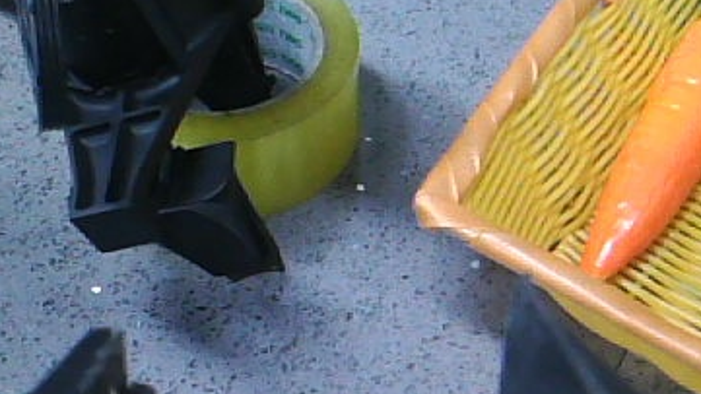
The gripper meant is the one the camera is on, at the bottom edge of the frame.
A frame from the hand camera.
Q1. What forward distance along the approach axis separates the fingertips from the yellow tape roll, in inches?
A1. 10 inches

